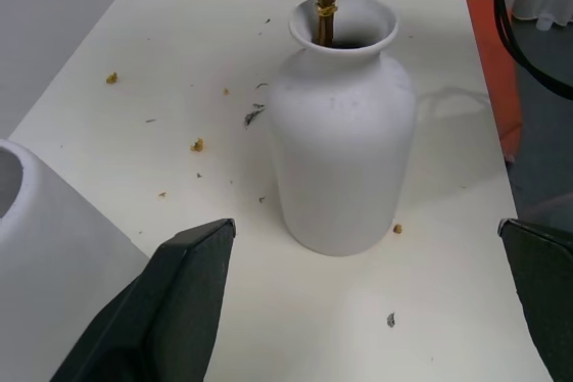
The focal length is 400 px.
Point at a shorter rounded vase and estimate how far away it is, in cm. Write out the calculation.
Location: (341, 136)
Edges: (268, 92), (415, 126)
Span in the image = sqrt((415 - 268)^2 + (126 - 92)^2) = 151 px
True span: about 7.0 cm
Distance from the camera = focal length * true span / span in the image = 400 * 7.0 / 151 = 18.5 cm
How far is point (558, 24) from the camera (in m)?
1.495
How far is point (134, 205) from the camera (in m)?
0.270
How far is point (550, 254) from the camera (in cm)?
8.1
